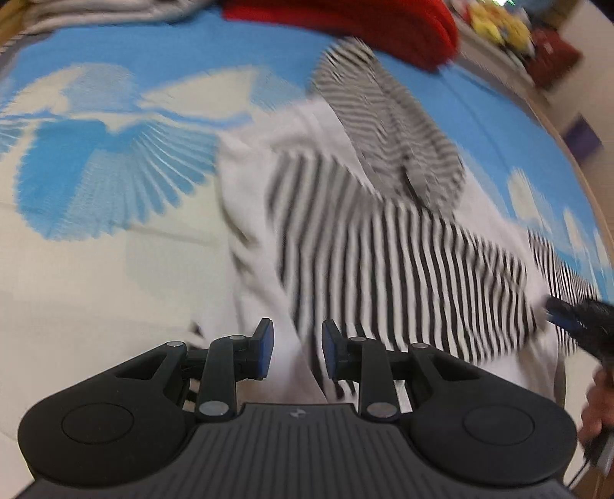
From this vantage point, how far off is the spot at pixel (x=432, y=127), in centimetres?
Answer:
38.9 centimetres.
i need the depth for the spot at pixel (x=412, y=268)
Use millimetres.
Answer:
275 millimetres.
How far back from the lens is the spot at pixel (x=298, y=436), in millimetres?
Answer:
52 millimetres.
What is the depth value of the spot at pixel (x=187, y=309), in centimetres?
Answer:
20.4 centimetres.
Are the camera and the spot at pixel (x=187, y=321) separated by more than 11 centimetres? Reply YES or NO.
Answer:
YES.
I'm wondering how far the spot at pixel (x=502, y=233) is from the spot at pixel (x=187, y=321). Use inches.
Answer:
16.8 inches.
